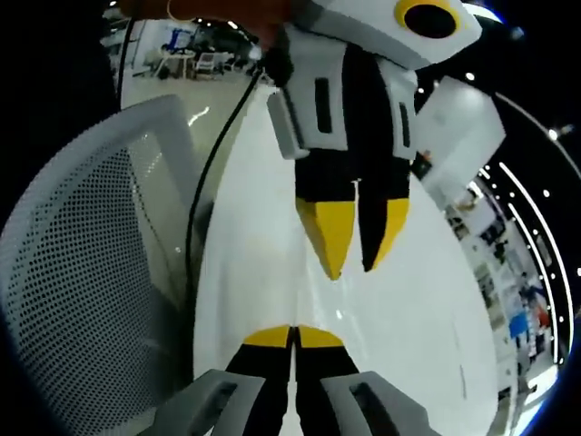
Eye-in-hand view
From this vantage point, how far off is the spot at (320, 297)?
1) 13 centimetres 2) 7 centimetres 3) 24 centimetres 4) 43 centimetres
Answer: 3
Distance of the spot at (228, 353) from camera < 30 centimetres?
1) No 2) Yes
Answer: 2
From where this photo was taken, how far away is the spot at (280, 198)?
1) 15 centimetres 2) 71 centimetres 3) 7 centimetres 4) 33 centimetres
Answer: 4
How far off is the spot at (209, 246) from whoever took this picture?
1) 69 centimetres 2) 22 centimetres 3) 39 centimetres
Answer: 2
The spot at (169, 355) vs the spot at (438, 162): is the first one farther from the camera?
1) Yes 2) No
Answer: 2
Does the spot at (374, 293) sit beyond the 20 centimetres mark from the camera?
1) Yes 2) No
Answer: 1
